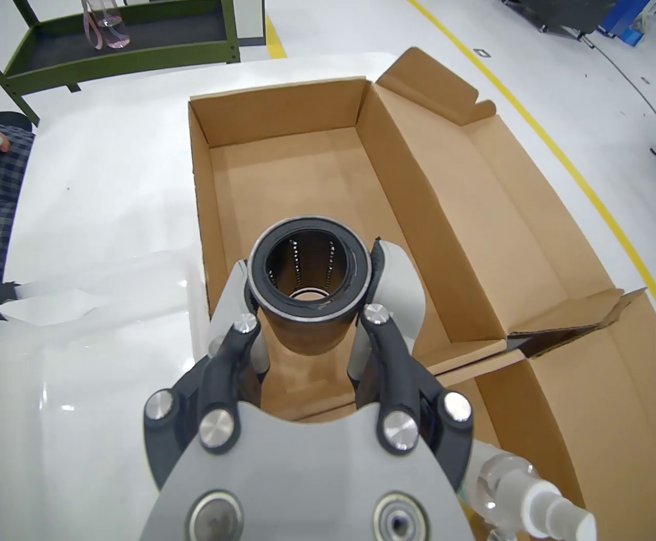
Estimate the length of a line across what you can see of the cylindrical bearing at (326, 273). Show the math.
True size ≈ 5.2 cm
Opposite edges: (262, 309), (368, 250)
Size in the image = √((368 − 262)² + (309 − 250)²) = 121 px
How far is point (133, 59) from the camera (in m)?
0.63
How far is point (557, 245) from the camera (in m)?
0.30
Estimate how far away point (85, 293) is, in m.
0.24
